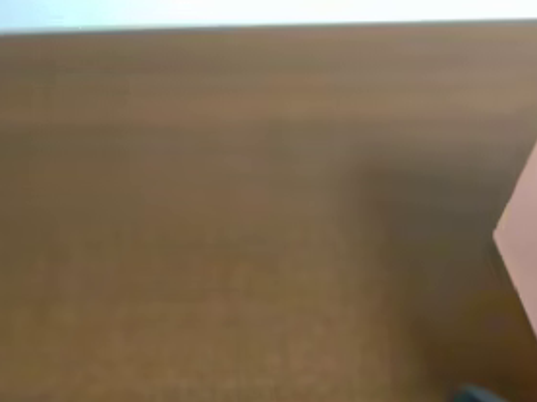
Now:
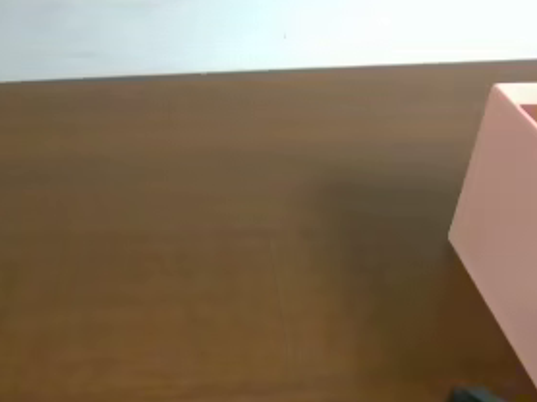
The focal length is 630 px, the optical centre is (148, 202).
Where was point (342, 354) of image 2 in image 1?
[378, 363]
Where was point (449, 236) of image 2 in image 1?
[494, 236]
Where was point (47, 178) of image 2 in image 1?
[86, 151]
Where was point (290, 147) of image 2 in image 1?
[334, 122]
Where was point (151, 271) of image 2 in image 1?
[191, 262]
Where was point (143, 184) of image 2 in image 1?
[183, 161]
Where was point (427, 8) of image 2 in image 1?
out of view
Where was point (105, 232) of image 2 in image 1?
[145, 216]
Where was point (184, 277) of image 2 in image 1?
[224, 270]
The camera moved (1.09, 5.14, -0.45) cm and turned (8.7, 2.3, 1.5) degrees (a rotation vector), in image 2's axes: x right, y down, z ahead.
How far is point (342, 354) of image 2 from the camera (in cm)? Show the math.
In image 1: (378, 363)
Lens distortion: small
Corrected for the turn = (378, 363) rotated by (-8.7, -2.3, -1.5) degrees = (366, 461)
Parallax in y = 461 - 354 = 107 px
Pixels from centre = 461 - 202 = 259 px
Depth = (focal length × move down - pixels from centre × move ahead) / parallax = (630 × 5.14 - 259 × (-0.45)) / 107 = (3238.2 - (-116.55)) / 107 = 3354.75 / 107 = 31.4 cm
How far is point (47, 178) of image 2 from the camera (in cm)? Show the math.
In image 1: (86, 151)
Lens distortion: small
Corrected for the turn = (86, 151) rotated by (-8.7, -2.3, -1.5) degrees = (60, 249)
Parallax in y = 249 - 178 = 71 px
Pixels from centre = 249 - 202 = 47 px
Depth = (focal length × move down - pixels from centre × move ahead) / parallax = (630 × 5.14 - 47 × (-0.45)) / 71 = (3238.2 - (-21.15)) / 71 = 3259.35 / 71 = 45.9 cm
